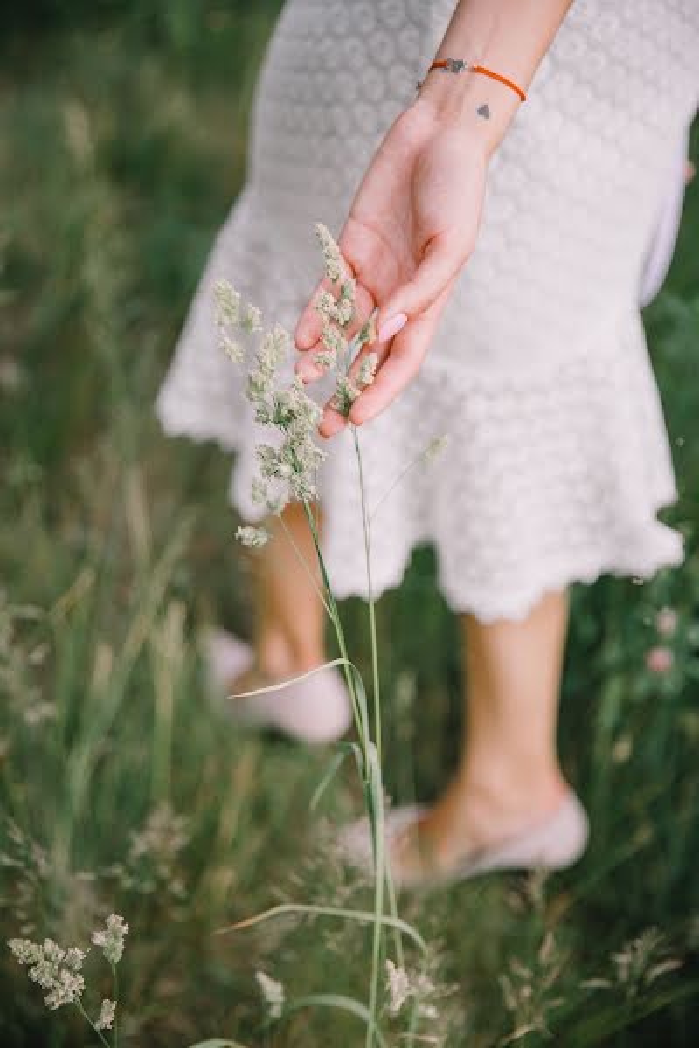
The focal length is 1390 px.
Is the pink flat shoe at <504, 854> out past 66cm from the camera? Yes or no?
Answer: Yes.
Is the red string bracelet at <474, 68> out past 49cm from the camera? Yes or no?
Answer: Yes.
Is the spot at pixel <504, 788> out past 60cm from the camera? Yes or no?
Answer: Yes.
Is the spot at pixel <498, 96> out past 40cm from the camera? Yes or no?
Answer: Yes.
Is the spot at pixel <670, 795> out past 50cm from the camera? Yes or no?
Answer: Yes.
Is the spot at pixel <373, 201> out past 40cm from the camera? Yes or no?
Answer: Yes.
